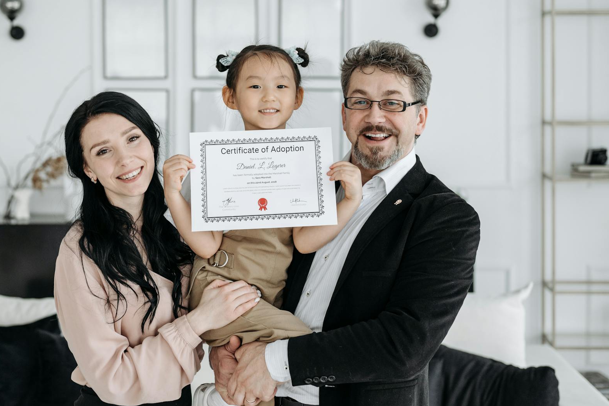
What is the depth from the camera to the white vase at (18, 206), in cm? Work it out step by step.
Edge pixels: (18, 188), (18, 221)
True span across the line of sight ≈ 19.4 cm
Span in the image = 221 − 188 = 33 px
Focal length ≈ 670 px
Distance = focal length × true span / span in the image = 670 × 19.4 / 33 = 393.9 cm
